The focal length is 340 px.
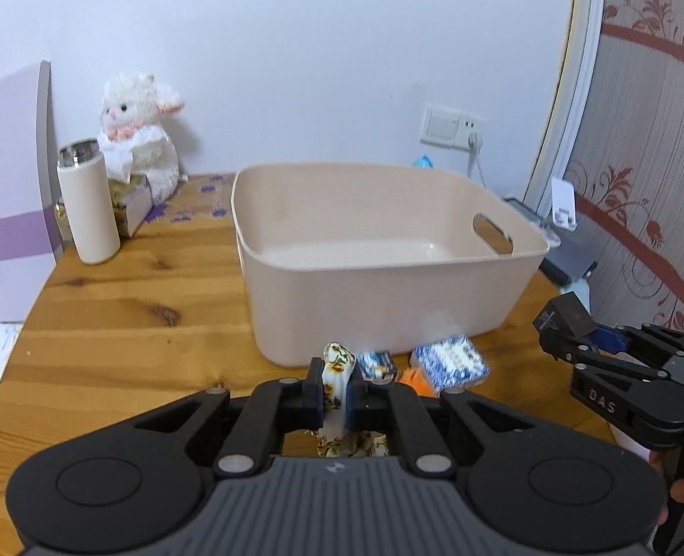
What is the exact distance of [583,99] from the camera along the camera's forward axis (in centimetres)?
64.3

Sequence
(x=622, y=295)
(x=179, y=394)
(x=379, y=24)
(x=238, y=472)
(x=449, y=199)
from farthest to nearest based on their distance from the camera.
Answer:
(x=622, y=295)
(x=379, y=24)
(x=449, y=199)
(x=179, y=394)
(x=238, y=472)

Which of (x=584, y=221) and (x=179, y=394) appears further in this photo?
(x=584, y=221)

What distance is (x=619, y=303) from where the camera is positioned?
0.640 metres

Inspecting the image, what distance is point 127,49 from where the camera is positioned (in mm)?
407

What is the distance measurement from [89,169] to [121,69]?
31.2 cm

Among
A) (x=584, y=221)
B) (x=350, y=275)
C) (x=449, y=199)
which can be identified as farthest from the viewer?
(x=584, y=221)

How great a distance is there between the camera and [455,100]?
648 mm

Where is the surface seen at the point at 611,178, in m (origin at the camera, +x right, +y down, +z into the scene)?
(0.687, -0.257, 0.629)

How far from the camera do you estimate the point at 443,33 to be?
21.37 inches

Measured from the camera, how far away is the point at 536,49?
589mm

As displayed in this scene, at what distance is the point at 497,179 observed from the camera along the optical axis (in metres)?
0.813

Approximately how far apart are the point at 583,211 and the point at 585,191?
55 millimetres

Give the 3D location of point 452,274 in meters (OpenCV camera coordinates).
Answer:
(0.082, -0.003, 0.242)

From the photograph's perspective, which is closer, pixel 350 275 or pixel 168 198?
pixel 350 275

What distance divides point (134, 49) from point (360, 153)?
0.511 m

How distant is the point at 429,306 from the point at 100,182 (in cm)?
38.5

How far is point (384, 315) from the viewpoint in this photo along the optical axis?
9.95 inches

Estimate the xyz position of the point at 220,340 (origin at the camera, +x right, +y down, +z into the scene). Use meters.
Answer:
(-0.113, 0.058, 0.297)

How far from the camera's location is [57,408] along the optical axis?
0.648 ft

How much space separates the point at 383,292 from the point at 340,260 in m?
0.192

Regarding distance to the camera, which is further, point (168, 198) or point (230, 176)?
point (230, 176)

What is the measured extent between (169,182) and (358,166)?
1.097ft
